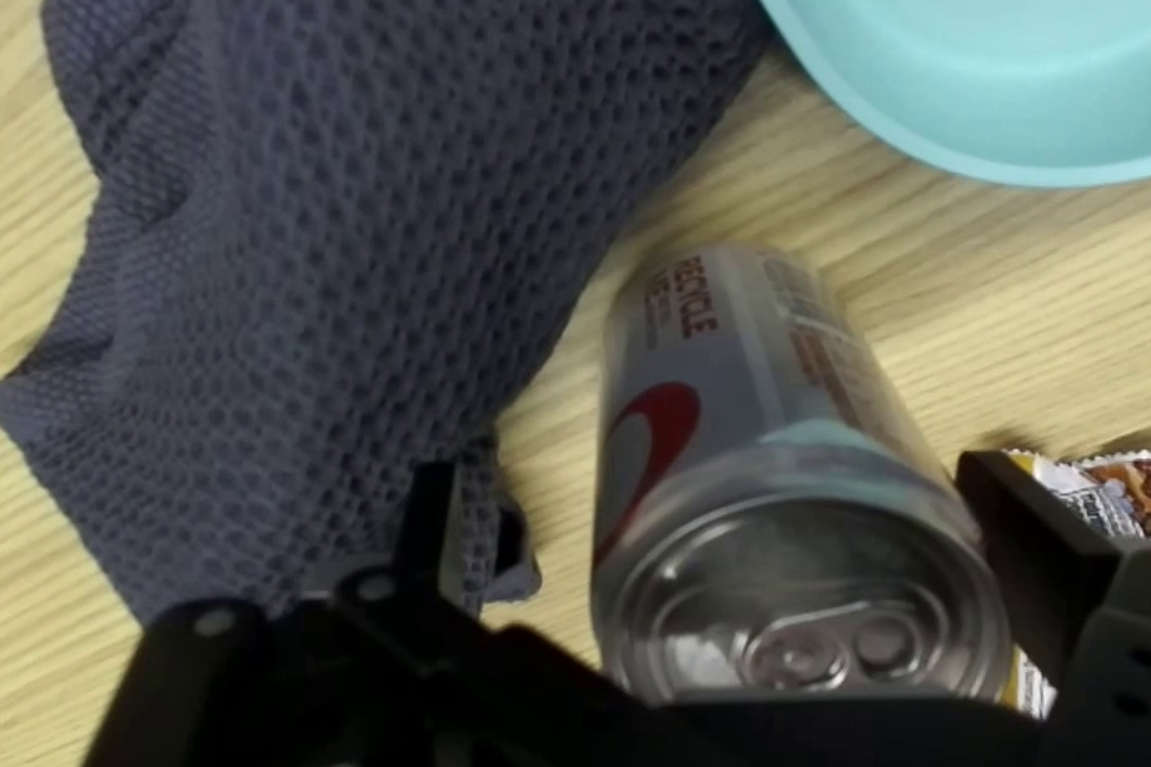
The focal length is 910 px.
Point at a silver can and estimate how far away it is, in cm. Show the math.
Pixel: (796, 579)
Endpoints: (599, 476), (943, 470)
Apparent size = √((943 - 599)² + (476 - 470)²) = 344 px
Real size ≈ 4.9 cm
Distance = focal length × real size / apparent size = 910 × 4.9 / 344 = 13.0 cm
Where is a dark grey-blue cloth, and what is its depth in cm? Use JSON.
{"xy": [384, 123], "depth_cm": 15.0}
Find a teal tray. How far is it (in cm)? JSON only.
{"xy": [1046, 66], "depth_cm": 18.2}
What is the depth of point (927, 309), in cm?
20.9
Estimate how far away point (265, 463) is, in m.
0.158
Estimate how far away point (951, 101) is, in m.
0.178
